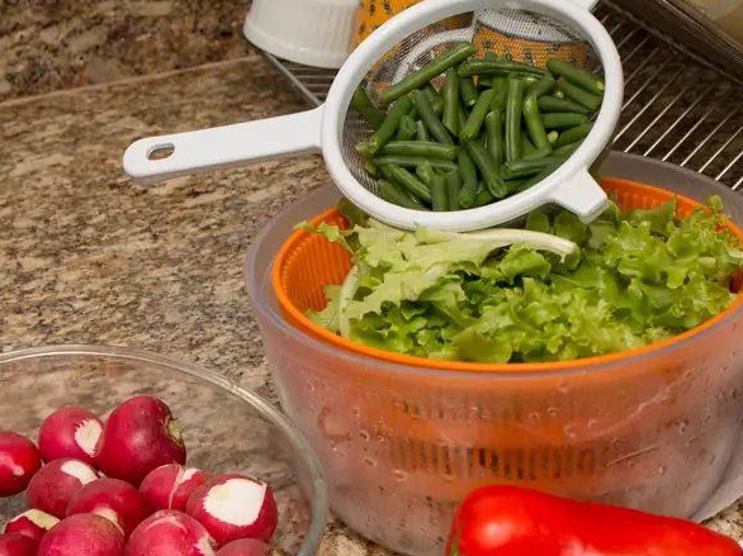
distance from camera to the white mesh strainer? 98.7 cm
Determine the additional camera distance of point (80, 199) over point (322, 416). 36.3 cm
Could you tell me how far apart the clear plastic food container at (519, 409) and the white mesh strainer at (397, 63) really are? 23.4 cm
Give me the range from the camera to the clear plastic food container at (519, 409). 84.4 cm
